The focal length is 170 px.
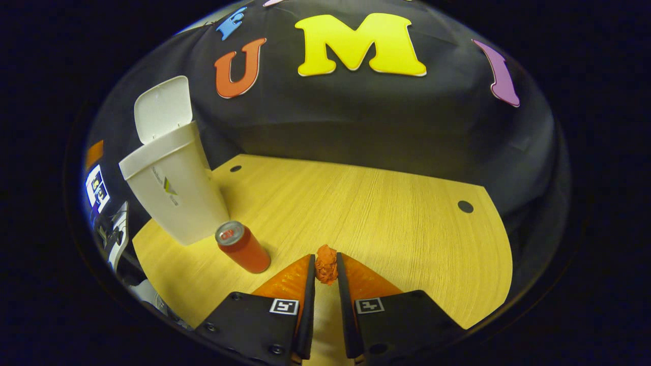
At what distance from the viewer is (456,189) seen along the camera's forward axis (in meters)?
0.409

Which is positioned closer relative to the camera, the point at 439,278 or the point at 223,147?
the point at 439,278

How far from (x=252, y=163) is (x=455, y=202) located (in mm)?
764

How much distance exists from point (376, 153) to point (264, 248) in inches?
16.79

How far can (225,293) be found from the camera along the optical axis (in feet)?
0.647

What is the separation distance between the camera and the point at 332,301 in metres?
0.201

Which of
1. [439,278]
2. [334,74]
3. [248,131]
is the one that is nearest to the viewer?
[439,278]

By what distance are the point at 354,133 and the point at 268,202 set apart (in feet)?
1.083

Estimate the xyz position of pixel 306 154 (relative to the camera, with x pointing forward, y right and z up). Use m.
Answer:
(0.581, -0.075, 0.138)

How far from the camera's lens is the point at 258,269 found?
0.765ft

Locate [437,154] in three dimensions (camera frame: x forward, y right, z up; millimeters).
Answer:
(391, 329, 114)

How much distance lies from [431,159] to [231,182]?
682 millimetres

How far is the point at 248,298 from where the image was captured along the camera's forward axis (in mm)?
62

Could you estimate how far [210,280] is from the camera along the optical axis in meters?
0.214

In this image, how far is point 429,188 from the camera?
0.431 meters

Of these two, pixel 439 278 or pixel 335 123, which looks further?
pixel 335 123

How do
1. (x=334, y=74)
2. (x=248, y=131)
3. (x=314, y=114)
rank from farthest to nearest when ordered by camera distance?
(x=248, y=131) → (x=314, y=114) → (x=334, y=74)

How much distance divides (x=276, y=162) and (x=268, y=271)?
0.480m

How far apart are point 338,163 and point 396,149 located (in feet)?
0.701

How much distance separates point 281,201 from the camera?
42.3 cm

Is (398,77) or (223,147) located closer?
(398,77)

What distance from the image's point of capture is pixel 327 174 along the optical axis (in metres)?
0.524

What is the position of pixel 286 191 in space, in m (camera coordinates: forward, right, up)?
(0.459, -0.118, -0.011)
